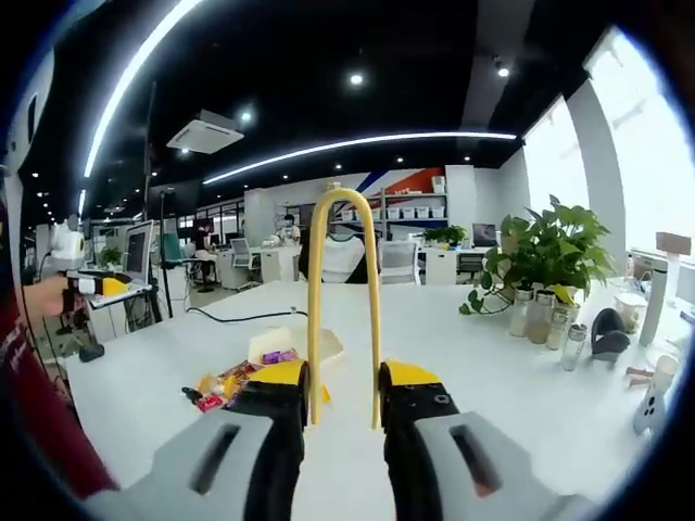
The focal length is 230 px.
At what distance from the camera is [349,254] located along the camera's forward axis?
50.42 inches

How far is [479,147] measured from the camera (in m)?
3.69

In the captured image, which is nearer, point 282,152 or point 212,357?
point 212,357

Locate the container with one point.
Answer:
[295,345]

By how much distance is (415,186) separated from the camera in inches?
188.71

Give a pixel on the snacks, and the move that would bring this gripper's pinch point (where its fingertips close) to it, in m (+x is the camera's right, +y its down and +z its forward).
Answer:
[224, 385], offset (-0.223, 0.169, 0.189)

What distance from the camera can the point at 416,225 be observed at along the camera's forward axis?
468.9 centimetres

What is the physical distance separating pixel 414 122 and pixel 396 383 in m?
4.01

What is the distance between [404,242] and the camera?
8.007 ft

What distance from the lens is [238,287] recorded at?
12.967 feet

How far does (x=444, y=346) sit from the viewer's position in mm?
466

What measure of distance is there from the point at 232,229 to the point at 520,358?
598.6cm

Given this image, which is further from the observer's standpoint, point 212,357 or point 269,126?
point 269,126

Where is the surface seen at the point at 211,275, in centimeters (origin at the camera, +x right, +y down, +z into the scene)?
(-277.5, 34.0, 419.5)

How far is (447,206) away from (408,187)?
100.2cm

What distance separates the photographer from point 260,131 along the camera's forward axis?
3.28 metres

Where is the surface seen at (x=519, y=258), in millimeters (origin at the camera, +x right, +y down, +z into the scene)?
(459, 0, 471)

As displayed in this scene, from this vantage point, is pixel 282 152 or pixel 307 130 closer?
pixel 307 130

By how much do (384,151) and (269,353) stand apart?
4.91m
